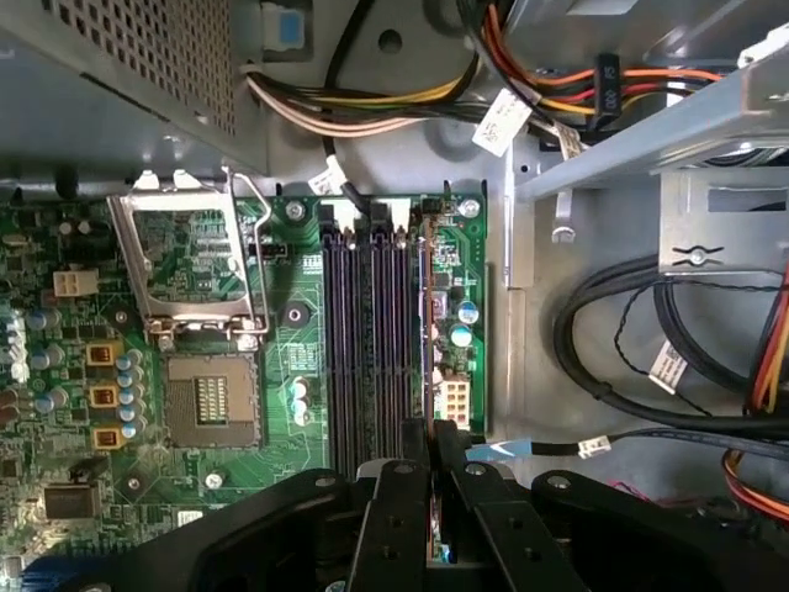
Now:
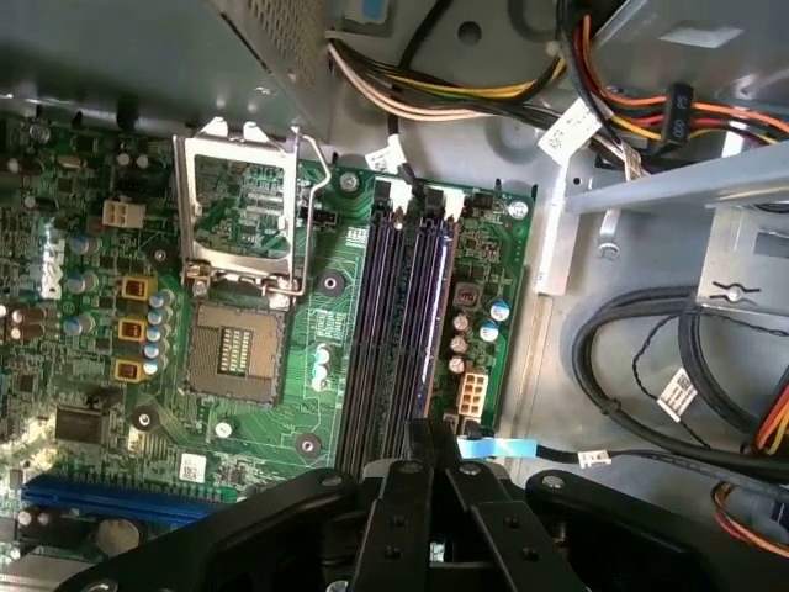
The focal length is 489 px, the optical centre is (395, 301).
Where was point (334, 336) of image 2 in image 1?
[308, 367]
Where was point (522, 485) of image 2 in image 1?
[527, 485]
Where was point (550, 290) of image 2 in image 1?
[518, 283]
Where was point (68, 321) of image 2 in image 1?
[39, 398]
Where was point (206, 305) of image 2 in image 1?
[175, 358]
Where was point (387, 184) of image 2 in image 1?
[330, 207]
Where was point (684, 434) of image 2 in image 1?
[682, 406]
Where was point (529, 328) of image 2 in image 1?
[505, 325]
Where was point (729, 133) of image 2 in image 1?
[668, 95]
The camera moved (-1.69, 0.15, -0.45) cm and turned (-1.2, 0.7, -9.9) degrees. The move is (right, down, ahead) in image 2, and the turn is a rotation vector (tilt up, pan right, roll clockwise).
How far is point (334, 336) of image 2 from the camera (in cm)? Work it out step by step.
In image 1: (308, 367)
Lens distortion: small
Without the rotation = (308, 367) rotated by (1.2, -0.7, 9.9) degrees = (293, 340)
Shift in x = 293 − 334 = -41 px
Pixels from centre = 293 − 395 = -102 px
Depth = (focal length × move right − pixels from centre × move ahead) ÷ shift = (489 × (-1.69) − (-102) × (-0.45)) ÷ (-41) = (-826.41 − 45.9) ÷ (-41) = -872.31 ÷ (-41) = 21.3 cm
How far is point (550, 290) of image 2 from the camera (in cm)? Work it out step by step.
In image 1: (518, 283)
Lens distortion: small
Without the rotation = (518, 283) rotated by (1.2, -0.7, 9.9) degrees = (514, 294)
Shift in x = 514 − 550 = -36 px
Pixels from centre = 514 − 395 = 119 px
Depth = (focal length × move right − pixels from centre × move ahead) ÷ shift = (489 × (-1.69) − 119 × (-0.45)) ÷ (-36) = (-826.41 − (-53.55)) ÷ (-36) = -772.86 ÷ (-36) = 21.5 cm
